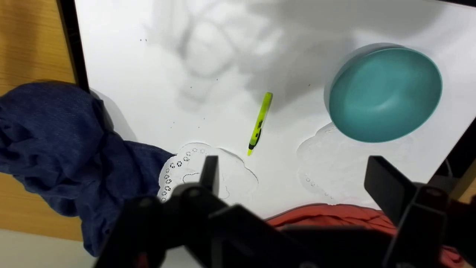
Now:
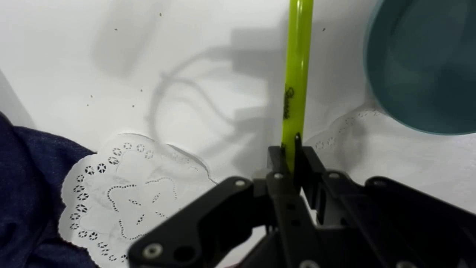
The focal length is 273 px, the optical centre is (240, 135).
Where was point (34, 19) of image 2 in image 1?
[144, 83]
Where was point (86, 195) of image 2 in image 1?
[170, 180]
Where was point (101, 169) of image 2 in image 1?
[179, 164]
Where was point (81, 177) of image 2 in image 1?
[168, 170]
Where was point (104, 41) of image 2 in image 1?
[184, 94]
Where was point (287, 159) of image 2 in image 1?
on the gripper
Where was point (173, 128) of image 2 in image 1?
[222, 139]
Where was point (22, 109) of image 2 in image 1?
[130, 131]
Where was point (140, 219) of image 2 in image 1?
hidden
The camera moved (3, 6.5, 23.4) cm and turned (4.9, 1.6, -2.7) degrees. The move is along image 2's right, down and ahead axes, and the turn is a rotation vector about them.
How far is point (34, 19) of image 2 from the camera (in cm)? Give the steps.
Match in image 1: (144, 83)
Lens distortion: small
Corrected for the turn = (144, 83) rotated by (-4.9, -1.6, 2.7) degrees = (139, 102)
Disparity in x = 139 - 34 = 105 px
Pixels from centre = 139 - 240 = -101 px
Depth = (focal length * move right - pixels from centre * move ahead) / disparity = (273 * 3 - (-101) * 23.4) / 105 = (819 - (-2363.4)) / 105 = 3182.4 / 105 = 30.3 cm
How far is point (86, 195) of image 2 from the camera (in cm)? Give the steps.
Match in image 1: (170, 180)
Lens distortion: small
Corrected for the turn = (170, 180) rotated by (-4.9, -1.6, 2.7) degrees = (158, 201)
Disparity in x = 158 - 86 = 72 px
Pixels from centre = 158 - 240 = -82 px
Depth = (focal length * move right - pixels from centre * move ahead) / disparity = (273 * 3 - (-82) * 23.4) / 72 = (819 - (-1918.8)) / 72 = 2737.8 / 72 = 38.0 cm
